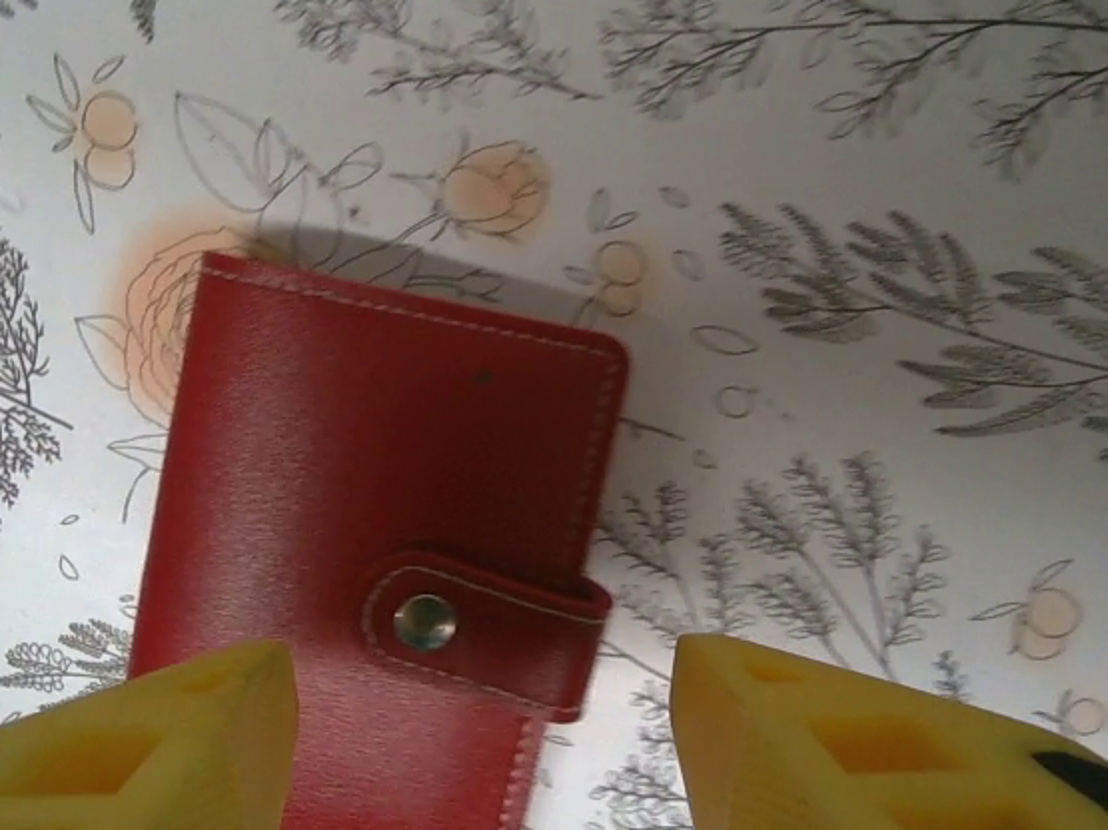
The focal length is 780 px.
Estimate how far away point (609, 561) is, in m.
0.143
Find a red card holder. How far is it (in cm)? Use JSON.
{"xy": [386, 457], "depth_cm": 12.9}
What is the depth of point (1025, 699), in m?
0.140
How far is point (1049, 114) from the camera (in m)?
0.132
